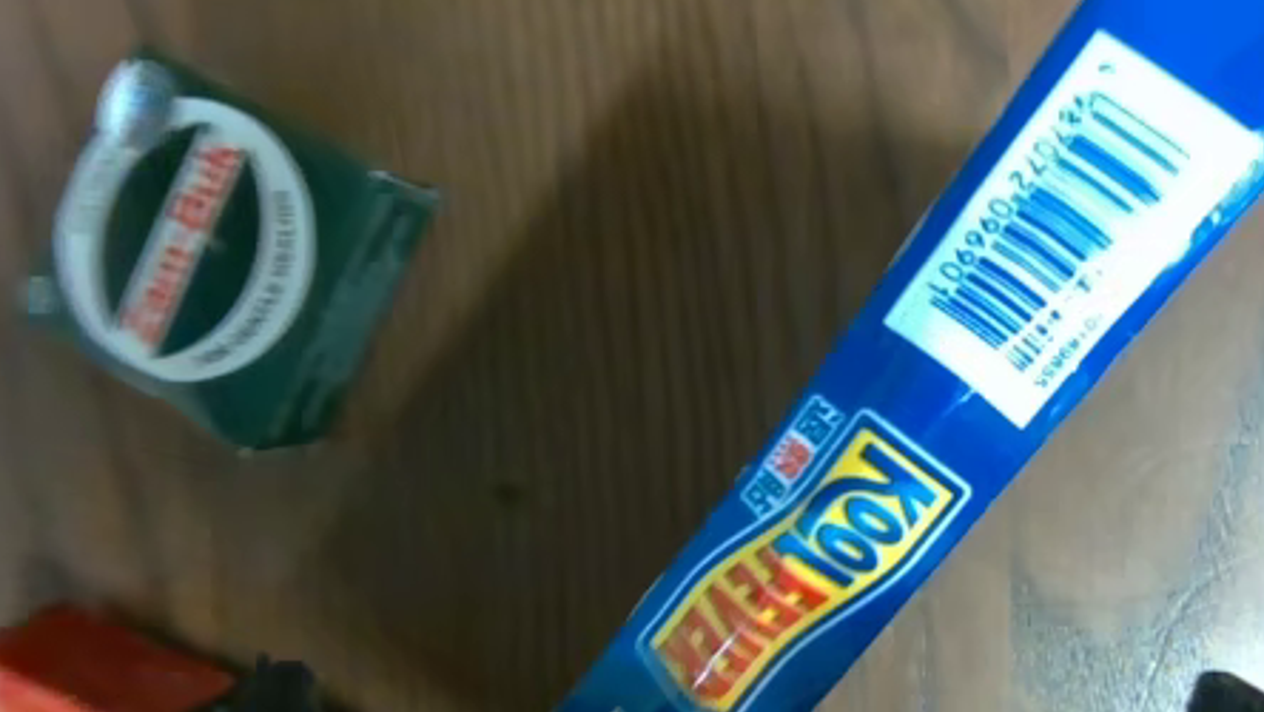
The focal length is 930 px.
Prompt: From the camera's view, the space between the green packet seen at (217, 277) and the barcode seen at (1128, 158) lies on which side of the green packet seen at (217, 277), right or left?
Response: right

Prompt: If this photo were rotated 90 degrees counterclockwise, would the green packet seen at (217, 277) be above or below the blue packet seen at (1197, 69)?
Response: below

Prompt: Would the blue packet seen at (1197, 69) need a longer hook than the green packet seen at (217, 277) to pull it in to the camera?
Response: no

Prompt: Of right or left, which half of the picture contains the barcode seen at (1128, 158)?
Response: right

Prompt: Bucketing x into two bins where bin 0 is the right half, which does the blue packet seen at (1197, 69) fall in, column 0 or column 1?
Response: column 0

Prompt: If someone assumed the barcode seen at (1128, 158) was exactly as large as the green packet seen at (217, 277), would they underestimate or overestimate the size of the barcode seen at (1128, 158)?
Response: overestimate

